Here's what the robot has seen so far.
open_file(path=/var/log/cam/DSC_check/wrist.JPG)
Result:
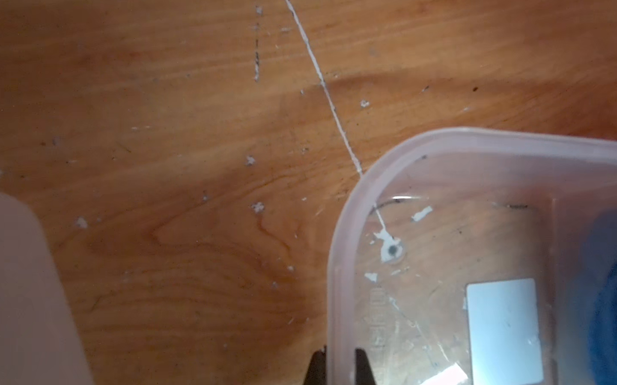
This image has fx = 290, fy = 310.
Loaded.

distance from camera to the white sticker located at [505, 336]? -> The camera is 0.120 m from the white sticker located at [505, 336].
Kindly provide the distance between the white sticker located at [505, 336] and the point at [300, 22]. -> Straight line: 0.159 m.
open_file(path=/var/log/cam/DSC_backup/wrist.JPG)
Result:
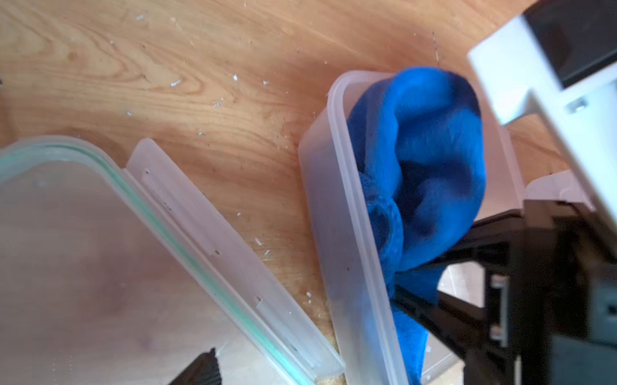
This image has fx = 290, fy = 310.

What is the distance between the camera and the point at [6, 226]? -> The camera is 0.128 m from the point at [6, 226].
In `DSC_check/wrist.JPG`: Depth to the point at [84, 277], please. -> Maybe 0.114 m.
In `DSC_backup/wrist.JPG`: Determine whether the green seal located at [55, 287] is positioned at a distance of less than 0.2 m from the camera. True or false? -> true
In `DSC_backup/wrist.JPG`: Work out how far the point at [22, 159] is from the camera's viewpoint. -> 0.133 m or so.
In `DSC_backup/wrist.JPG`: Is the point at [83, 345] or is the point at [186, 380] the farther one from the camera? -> That would be the point at [83, 345].
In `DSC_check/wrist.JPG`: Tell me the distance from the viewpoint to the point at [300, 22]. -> Somewhere near 0.129 m.
